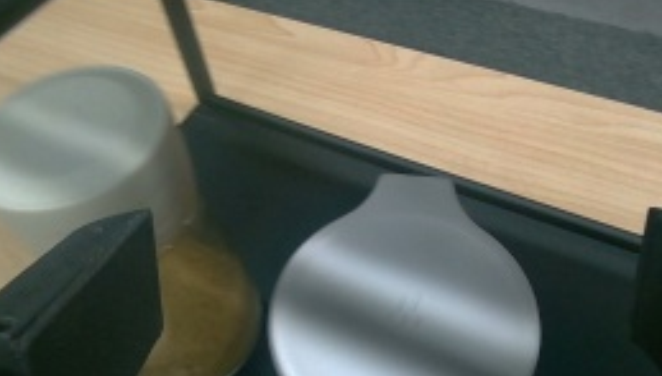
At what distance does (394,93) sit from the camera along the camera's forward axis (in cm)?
40.7

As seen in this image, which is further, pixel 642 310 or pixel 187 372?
pixel 187 372

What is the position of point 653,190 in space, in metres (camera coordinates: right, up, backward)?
(0.192, -0.002, -0.323)

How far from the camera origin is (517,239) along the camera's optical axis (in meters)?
0.317

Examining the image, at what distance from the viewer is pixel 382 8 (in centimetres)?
157.2

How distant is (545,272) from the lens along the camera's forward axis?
0.988ft

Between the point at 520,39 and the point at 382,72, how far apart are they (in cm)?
115.4

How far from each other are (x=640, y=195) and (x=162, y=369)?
0.918 feet

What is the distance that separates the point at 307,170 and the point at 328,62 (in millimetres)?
114

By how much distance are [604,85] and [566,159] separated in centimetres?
111.6

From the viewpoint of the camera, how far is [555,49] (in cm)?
140.6

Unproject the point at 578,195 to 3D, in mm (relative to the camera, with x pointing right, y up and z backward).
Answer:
(147, -5, -325)

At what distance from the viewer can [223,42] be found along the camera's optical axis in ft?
1.571

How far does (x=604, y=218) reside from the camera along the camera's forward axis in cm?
31.4

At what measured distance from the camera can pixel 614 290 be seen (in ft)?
0.949

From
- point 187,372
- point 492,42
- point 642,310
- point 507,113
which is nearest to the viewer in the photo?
point 642,310

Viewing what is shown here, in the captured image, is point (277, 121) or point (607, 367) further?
point (277, 121)

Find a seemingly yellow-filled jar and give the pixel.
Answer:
[93,203]
